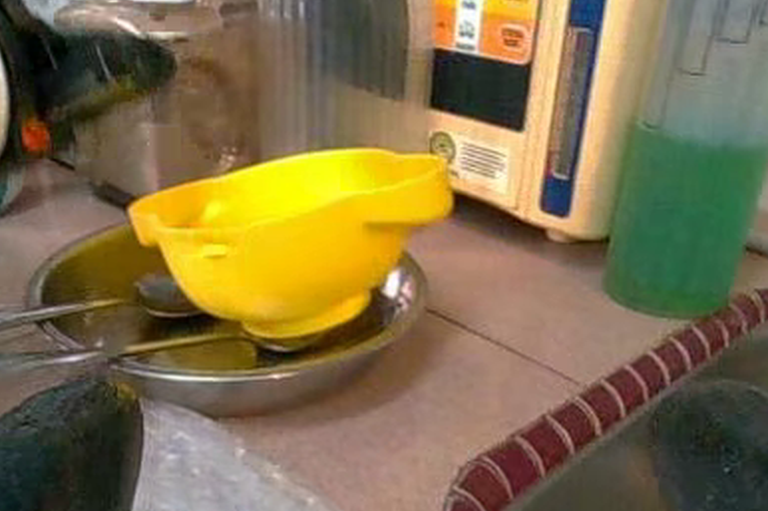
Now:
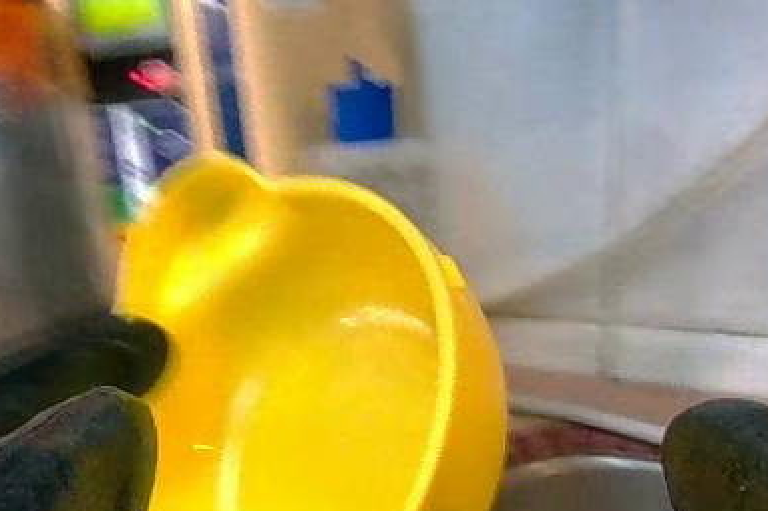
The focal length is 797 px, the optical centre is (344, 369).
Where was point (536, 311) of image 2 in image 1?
out of view
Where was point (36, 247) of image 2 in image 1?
out of view
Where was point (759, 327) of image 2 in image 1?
out of view
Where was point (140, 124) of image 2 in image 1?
out of view
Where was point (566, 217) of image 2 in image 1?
out of view
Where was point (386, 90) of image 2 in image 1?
out of view
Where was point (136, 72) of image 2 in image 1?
out of view
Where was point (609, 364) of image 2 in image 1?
out of view
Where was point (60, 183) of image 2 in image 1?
out of view
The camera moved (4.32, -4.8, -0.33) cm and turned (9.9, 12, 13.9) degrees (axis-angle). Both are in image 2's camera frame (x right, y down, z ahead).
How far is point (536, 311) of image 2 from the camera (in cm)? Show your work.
In image 1: out of view, so can't triangulate
Depth ≈ 51.3 cm
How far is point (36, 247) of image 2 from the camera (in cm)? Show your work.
In image 1: out of view, so can't triangulate
Depth ≈ 40.8 cm
